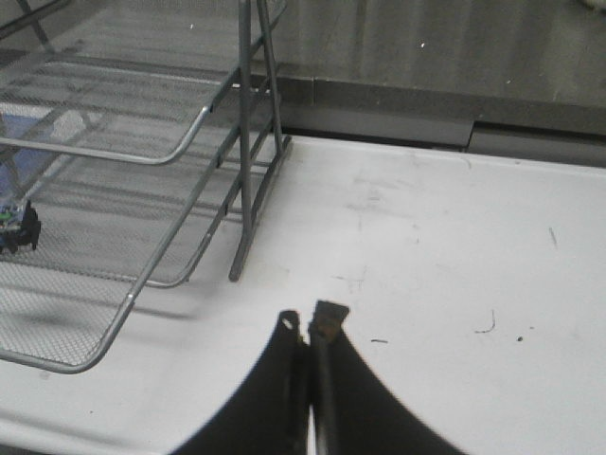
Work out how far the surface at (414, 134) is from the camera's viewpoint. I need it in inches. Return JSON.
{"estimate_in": 25.9}

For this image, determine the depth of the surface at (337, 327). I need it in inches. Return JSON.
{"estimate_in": 3.9}

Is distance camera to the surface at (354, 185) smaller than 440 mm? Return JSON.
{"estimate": false}

